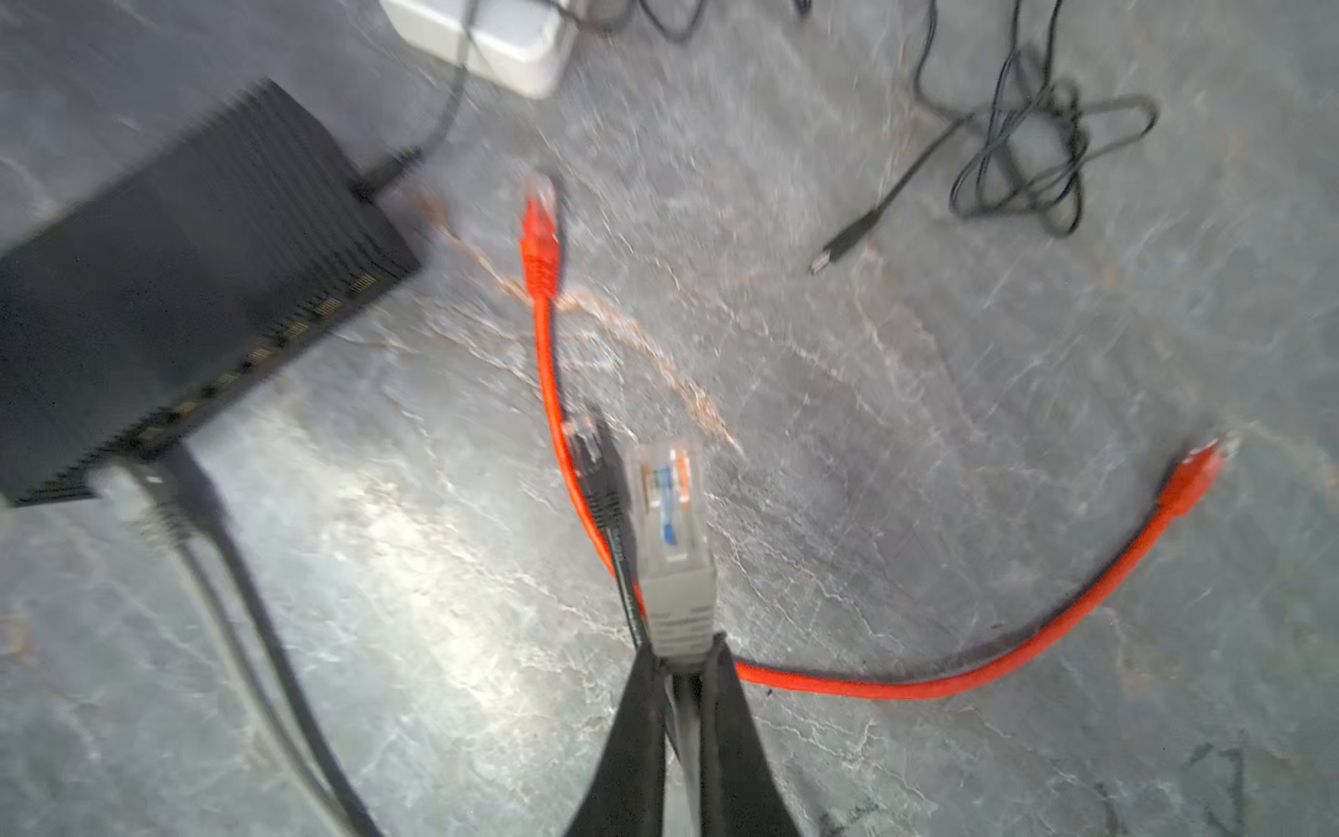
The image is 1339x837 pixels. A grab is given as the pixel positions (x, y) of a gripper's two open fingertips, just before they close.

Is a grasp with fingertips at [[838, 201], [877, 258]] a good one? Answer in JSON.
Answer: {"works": true}

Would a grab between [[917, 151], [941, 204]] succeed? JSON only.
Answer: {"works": false, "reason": "misses"}

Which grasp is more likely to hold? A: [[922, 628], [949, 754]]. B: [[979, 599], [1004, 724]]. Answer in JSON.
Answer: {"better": "B", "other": "off_balance"}

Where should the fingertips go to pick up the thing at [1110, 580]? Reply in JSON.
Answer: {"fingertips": [[1009, 602], [1032, 691]]}

